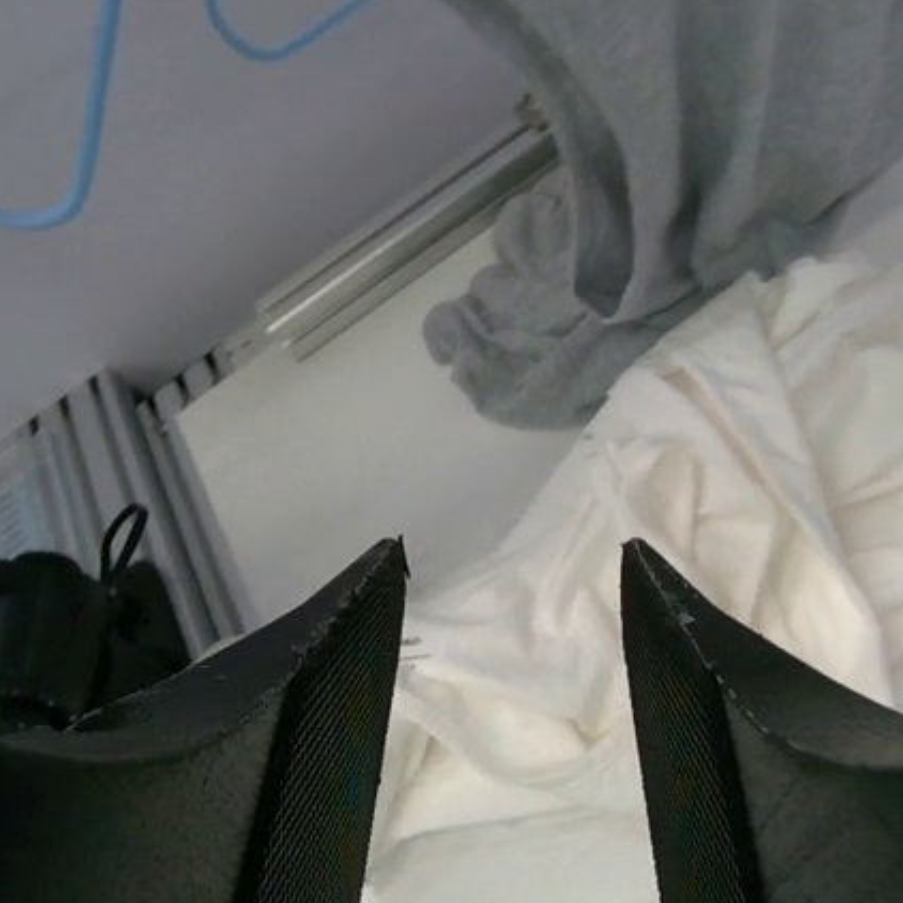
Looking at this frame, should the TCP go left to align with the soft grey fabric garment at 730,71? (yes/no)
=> no
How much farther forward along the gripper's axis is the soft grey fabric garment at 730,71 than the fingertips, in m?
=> 0.29 meters along the approach axis.
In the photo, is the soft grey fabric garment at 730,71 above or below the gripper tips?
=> The soft grey fabric garment at 730,71 appears above the gripper tips in the photo.
